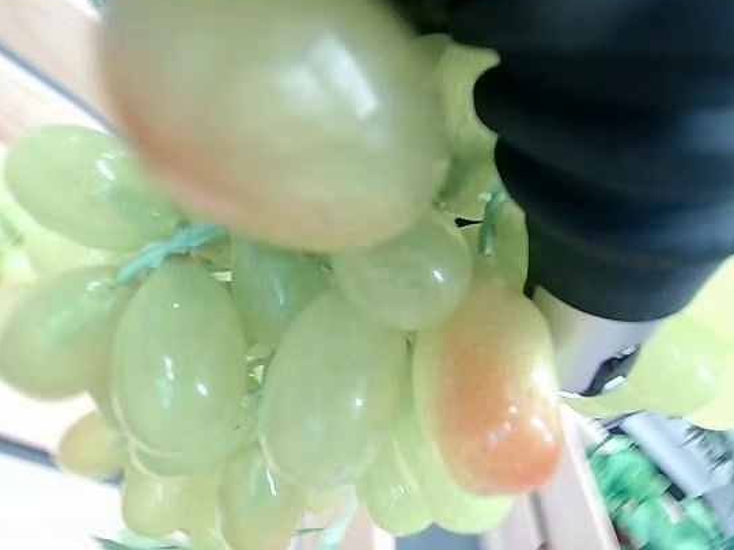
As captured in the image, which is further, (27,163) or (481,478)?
(27,163)

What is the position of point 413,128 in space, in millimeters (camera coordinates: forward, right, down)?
(65, 7, -22)

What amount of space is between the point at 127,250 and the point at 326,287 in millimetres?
45

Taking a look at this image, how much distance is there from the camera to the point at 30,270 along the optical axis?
0.244 m

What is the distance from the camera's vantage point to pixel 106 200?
9.4 centimetres

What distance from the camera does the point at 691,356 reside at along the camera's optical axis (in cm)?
9.3

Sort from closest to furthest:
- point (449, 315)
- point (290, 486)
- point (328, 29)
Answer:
point (328, 29) → point (449, 315) → point (290, 486)

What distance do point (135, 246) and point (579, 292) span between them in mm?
90

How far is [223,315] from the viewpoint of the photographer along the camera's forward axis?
93 mm

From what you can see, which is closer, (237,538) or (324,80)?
(324,80)

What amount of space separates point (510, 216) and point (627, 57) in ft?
0.150

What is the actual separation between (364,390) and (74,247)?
112mm

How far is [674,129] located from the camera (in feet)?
0.151

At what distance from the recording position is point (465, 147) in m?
0.078

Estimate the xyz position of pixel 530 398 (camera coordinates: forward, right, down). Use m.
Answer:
(0.071, 0.028, 0.022)

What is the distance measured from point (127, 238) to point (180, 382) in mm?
34

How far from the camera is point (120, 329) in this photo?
9.1cm

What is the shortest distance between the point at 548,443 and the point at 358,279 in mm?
45

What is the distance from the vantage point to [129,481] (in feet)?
0.382

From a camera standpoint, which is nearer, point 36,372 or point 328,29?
point 328,29

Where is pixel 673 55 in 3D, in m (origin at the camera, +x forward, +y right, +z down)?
(0.042, 0.030, -0.022)

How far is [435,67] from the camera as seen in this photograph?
0.069 metres

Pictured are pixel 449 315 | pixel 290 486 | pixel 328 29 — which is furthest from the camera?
pixel 290 486
